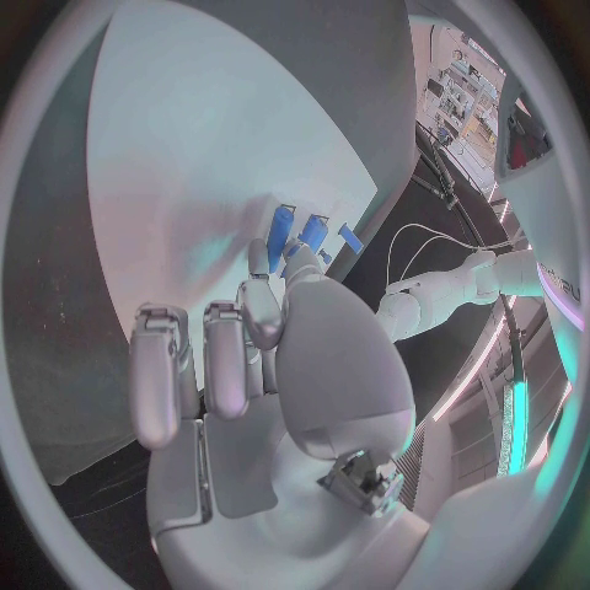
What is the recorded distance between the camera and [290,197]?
0.440 feet

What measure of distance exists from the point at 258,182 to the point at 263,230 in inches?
1.51

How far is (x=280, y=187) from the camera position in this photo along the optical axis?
0.391ft

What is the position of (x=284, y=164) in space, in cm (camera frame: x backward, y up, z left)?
(-10.7, 7.6, 0.3)

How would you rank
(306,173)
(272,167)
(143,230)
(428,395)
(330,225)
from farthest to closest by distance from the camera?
(428,395) > (330,225) > (306,173) > (272,167) > (143,230)

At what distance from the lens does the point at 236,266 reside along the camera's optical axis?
0.144 m

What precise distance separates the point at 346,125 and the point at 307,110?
2.27 inches

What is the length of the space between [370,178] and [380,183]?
7.3 centimetres

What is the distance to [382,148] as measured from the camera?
0.624ft

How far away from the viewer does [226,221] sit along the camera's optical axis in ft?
0.346

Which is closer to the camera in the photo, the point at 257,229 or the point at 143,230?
the point at 143,230

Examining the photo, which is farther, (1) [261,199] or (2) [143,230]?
(1) [261,199]

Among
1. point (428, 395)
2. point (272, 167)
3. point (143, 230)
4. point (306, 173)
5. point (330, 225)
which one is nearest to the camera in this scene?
point (143, 230)

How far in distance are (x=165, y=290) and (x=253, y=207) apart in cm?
8.1

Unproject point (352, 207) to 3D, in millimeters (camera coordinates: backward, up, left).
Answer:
(-244, 114, -103)

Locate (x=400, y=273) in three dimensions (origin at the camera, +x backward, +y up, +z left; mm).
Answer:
(-600, 70, -464)

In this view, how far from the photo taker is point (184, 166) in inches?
2.49

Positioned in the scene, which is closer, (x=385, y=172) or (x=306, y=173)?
(x=306, y=173)

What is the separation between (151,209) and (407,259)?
76.4 cm

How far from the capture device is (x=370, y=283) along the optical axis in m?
0.689

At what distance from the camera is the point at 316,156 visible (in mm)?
122

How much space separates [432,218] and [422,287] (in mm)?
390

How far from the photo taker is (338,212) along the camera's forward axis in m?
0.220
